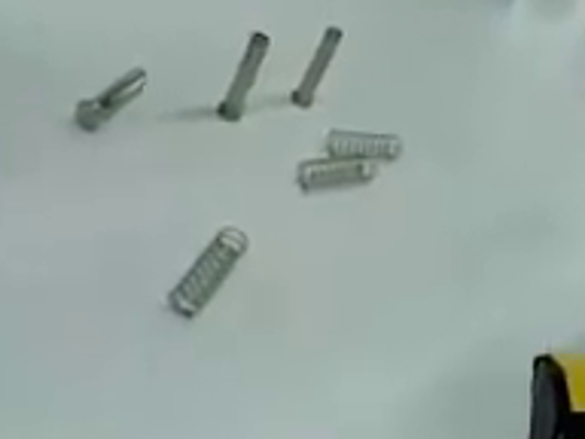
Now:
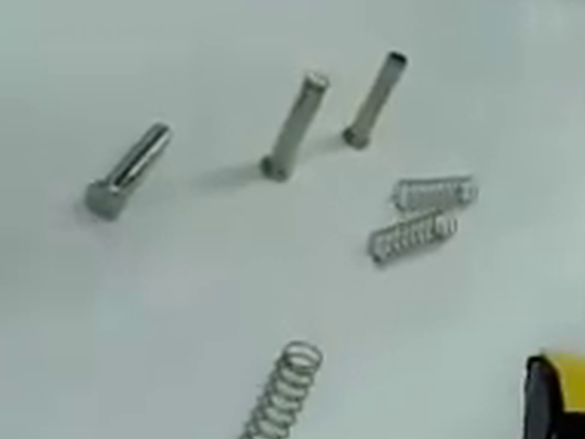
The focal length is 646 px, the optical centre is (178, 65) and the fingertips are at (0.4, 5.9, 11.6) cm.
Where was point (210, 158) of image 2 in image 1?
[177, 100]
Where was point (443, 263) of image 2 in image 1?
[364, 199]
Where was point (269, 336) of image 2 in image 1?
[205, 222]
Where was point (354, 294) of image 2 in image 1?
[282, 208]
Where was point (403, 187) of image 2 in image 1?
[334, 136]
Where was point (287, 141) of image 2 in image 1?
[238, 89]
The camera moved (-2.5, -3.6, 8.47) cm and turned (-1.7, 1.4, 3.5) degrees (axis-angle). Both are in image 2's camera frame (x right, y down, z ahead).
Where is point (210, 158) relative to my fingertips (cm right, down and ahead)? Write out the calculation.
Match in image 1: (177, 100)
Lens distortion: small
Corrected for the turn = (177, 100) rotated by (1.7, -1.4, -3.5) degrees = (163, 81)
Shift in y = 81 - 158 = -77 px
Pixels from centre = 81 - 65 = 16 px
Depth = (focal length × move down - pixels from centre × move ahead) / shift = (646 × (-3.6) - 16 × 8.47) / (-77) = (-2325.6 - 135.52) / (-77) = -2461.12 / (-77) = 32.0 cm
Right of the camera = (x - centre x) × depth / focal length = (210 - 178) × 32.0 / 646 = 1.6 cm
Down from the camera = (y - centre y) × depth / focal length = (158 - 65) × 32.0 / 646 = 4.6 cm
From the fingertips = (right, down, depth) - fingertips = (1.6, 4.6, 32.0) - (0.4, 5.9, 11.6) = (1.2, -1.3, 20.4) cm
Would the fingertips close on that exact spot? no
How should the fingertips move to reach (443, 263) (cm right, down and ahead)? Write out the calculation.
Match in image 1: (364, 199)
Lens distortion: too large to triangulate
Estimated depth ≈ 28.9 cm
Right of the camera ≈ 13.1 cm
Down from the camera ≈ 9.8 cm
From the fingertips = (right, down, depth) - fingertips = (13.1, 9.8, 28.9) - (0.4, 5.9, 11.6) = (12.7, 3.9, 17.3) cm
Would the fingertips close on that exact spot? no
